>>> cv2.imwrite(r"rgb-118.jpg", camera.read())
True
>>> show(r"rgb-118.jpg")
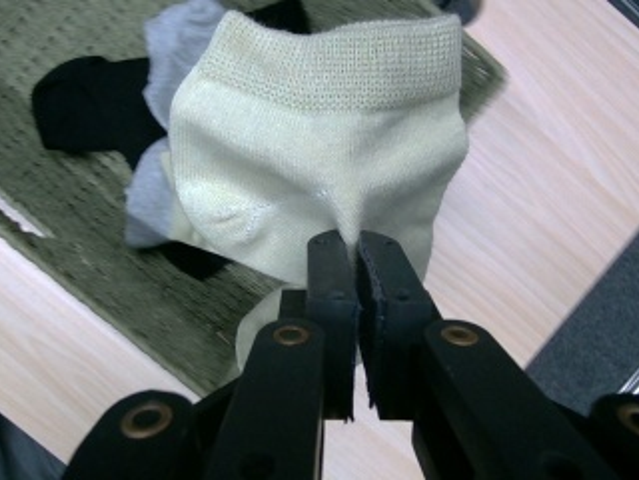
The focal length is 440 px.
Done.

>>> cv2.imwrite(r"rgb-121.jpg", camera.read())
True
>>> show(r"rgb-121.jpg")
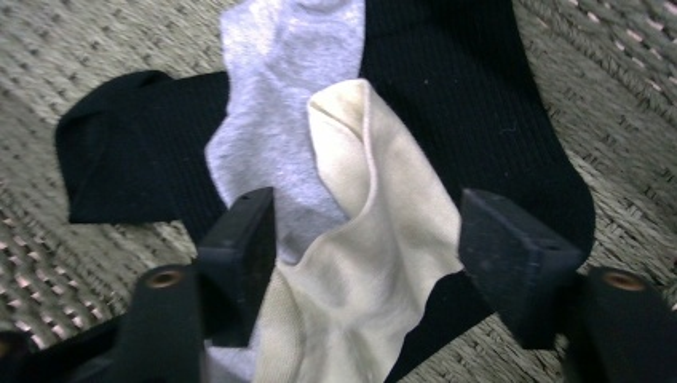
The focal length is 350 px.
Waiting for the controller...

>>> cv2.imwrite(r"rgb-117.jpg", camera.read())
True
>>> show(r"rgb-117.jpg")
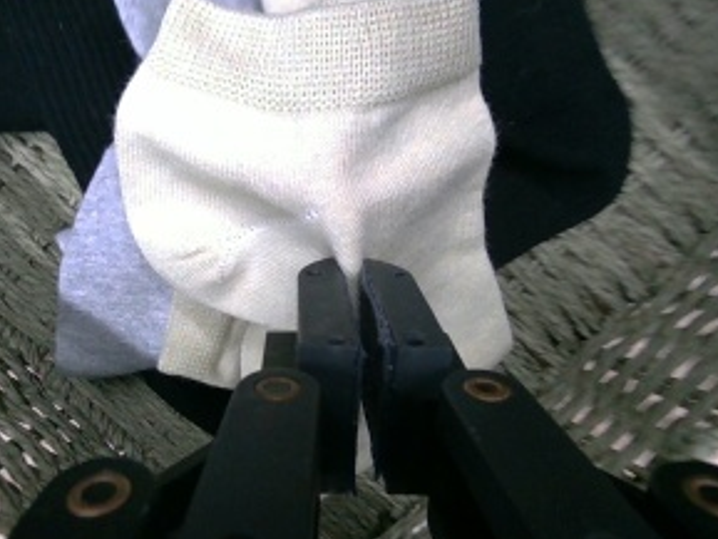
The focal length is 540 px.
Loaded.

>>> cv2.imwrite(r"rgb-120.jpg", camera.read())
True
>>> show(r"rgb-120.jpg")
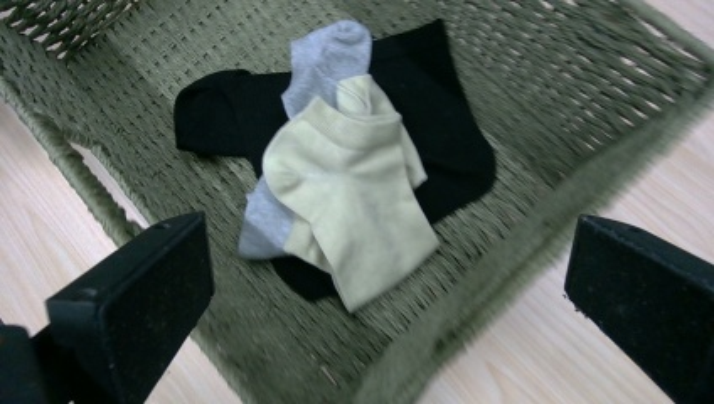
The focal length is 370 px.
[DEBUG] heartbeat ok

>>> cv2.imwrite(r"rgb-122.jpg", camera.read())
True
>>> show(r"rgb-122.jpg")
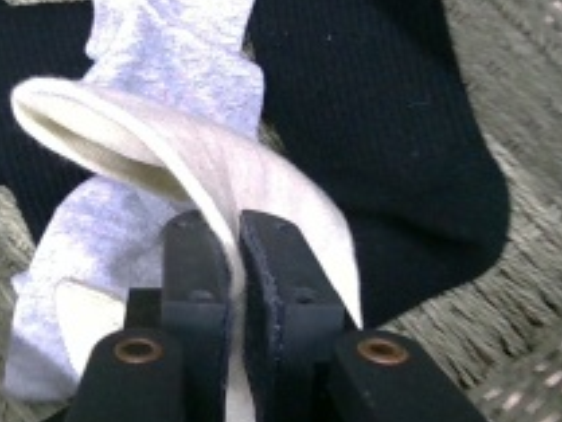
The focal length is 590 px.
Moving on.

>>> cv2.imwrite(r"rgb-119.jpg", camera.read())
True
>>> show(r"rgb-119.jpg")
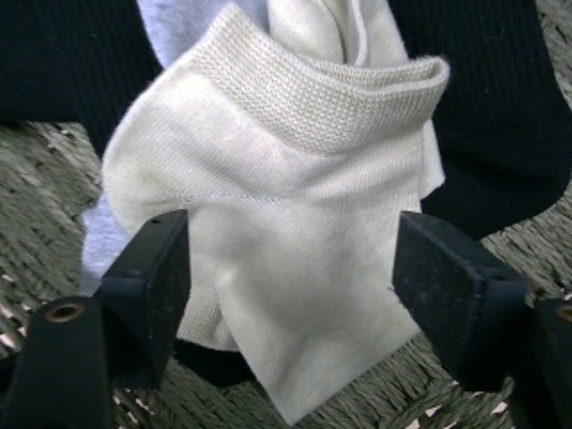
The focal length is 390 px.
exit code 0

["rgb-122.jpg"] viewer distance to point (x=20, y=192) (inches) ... 8
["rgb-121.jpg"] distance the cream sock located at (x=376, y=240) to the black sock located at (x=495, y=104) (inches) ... 3
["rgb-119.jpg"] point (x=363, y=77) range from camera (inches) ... 4
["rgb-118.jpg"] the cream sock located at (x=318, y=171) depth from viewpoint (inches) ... 4
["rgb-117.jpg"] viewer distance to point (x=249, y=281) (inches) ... 5
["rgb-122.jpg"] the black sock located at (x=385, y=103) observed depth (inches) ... 9
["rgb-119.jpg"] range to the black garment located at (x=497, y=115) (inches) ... 6
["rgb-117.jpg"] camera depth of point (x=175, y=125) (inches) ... 4
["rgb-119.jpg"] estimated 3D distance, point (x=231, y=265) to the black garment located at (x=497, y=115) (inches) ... 4
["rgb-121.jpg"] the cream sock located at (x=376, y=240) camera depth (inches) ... 5
